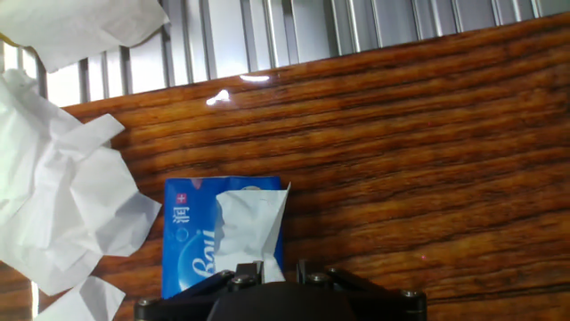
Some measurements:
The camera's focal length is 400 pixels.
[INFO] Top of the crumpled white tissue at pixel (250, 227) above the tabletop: 7.0 centimetres
